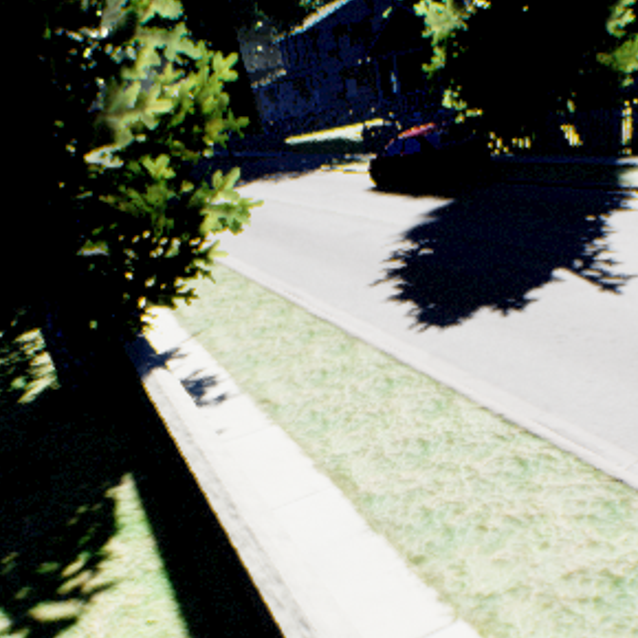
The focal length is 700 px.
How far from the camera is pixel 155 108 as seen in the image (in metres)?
8.78

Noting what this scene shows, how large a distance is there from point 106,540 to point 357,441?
2656 millimetres

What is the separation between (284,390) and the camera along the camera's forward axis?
900 centimetres

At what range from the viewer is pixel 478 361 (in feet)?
29.2

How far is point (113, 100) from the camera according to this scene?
889 centimetres

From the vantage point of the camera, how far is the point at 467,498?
579 centimetres

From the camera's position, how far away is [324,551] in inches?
216

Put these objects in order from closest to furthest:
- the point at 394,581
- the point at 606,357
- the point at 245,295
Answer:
1. the point at 394,581
2. the point at 606,357
3. the point at 245,295

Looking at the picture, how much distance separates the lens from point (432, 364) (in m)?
9.17

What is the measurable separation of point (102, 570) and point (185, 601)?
1092mm

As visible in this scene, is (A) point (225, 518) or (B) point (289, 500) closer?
(A) point (225, 518)

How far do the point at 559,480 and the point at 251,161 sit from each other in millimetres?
43420

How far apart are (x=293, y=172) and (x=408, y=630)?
3292 cm

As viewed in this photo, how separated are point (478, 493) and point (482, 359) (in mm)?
3356

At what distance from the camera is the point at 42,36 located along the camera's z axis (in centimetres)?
820

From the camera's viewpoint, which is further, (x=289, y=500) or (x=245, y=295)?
(x=245, y=295)

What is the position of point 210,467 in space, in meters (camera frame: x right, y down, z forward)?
(-0.88, 1.25, 5.71)

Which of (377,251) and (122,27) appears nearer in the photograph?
(122,27)

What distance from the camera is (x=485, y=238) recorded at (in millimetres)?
15174

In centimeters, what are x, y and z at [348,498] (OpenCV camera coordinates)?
(28, 165, 618)

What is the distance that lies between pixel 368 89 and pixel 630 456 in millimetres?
69347

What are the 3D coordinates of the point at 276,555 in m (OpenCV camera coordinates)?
(-0.27, 1.52, 4.30)

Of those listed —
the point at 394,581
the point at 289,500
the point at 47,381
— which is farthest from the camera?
the point at 47,381
